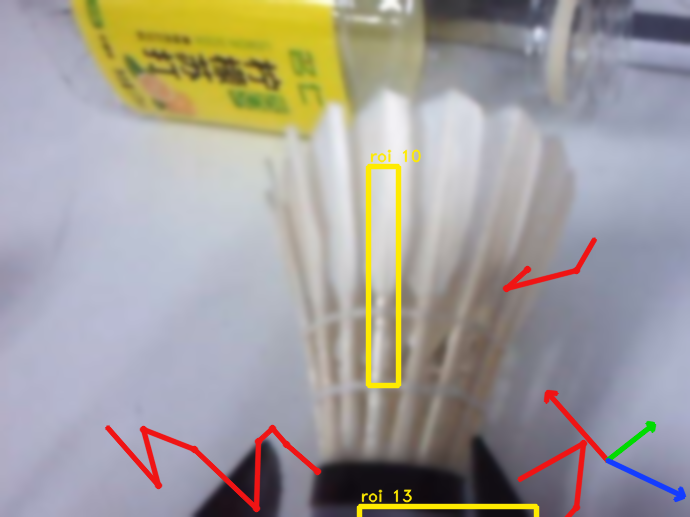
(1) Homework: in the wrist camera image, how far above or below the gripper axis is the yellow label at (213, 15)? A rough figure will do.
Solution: Up 3 cm
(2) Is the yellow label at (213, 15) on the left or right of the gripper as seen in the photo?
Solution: Left
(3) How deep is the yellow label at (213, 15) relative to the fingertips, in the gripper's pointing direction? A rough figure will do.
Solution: 11 cm
